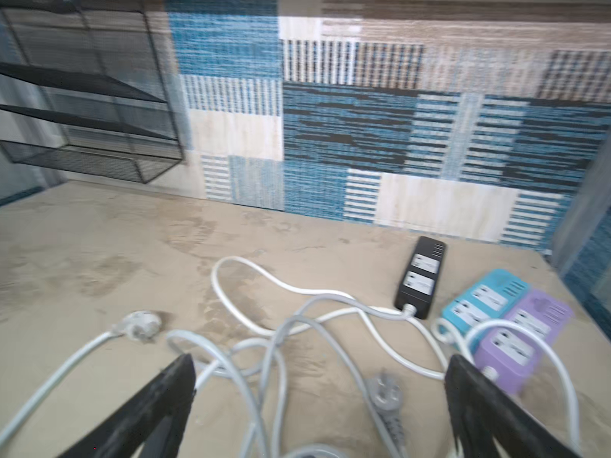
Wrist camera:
Looking down the gripper's axis, the fingertips are behind the white plug at (139, 322) by 16.1 cm.
Distance from the claw tips to the black power strip at (423, 278) is estimated at 32.3 cm.
With respect to the gripper tips, the lateral displacement of the white plug at (139, 322) is 21.8 cm left.
